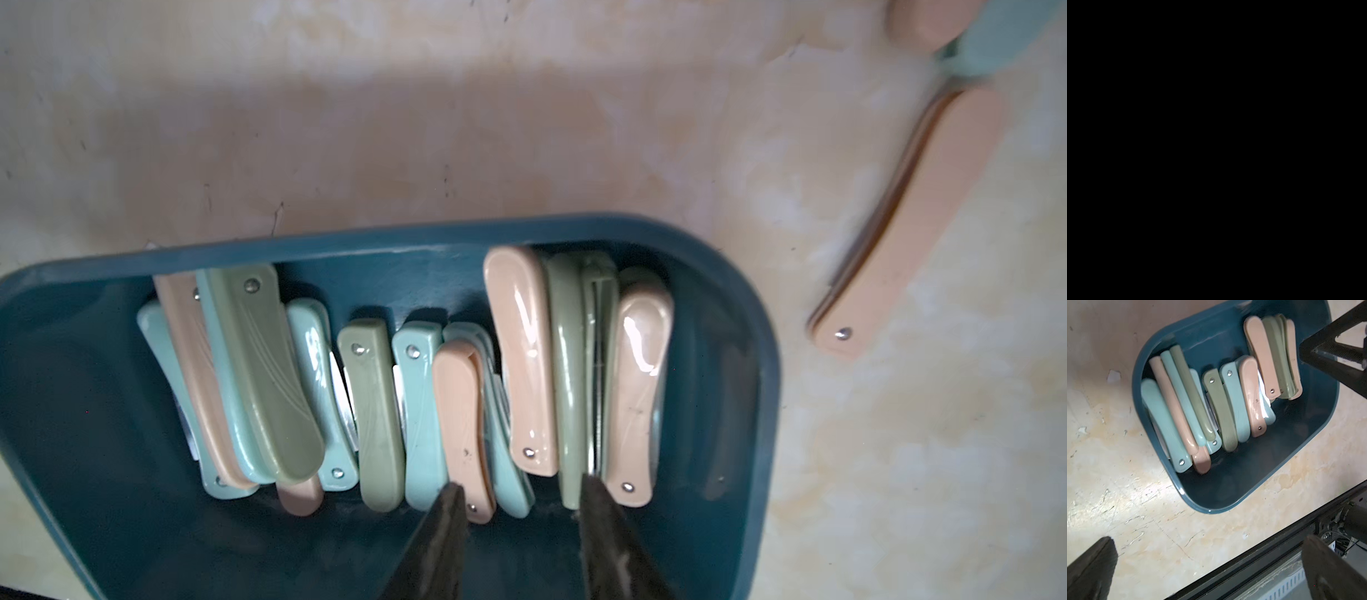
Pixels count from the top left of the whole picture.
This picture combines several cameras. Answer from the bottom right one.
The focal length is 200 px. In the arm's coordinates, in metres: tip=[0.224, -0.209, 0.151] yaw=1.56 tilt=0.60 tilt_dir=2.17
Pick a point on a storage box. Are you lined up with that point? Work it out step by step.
Storage box: pixel (1283, 444)
Going straight down, the gripper lands at: (1142, 472)
Gap right in the image ~ 0.162 m
Gap up in the image ~ 0.022 m
Image right, in the arm's axes = (cos(yaw), sin(yaw)) = (cos(1.56), sin(1.56)) = (0.011, 1.000)
Image up, in the arm's axes = (-sin(yaw), cos(yaw)) = (-1.000, 0.011)
Move = gap right * image right + gap up * image up = 0.162 * (0.011, 1.000) + 0.022 * (-1.000, 0.011) = (-0.020, 0.162) m
Target = tip + move = (0.224, -0.209) + (-0.020, 0.162) = (0.204, -0.047) m
Length of the move = sqrt((-0.020)**2 + 0.162**2) = 0.163 m
Lined up (within 0.02 m)? 0.163 >= 0.02, so no
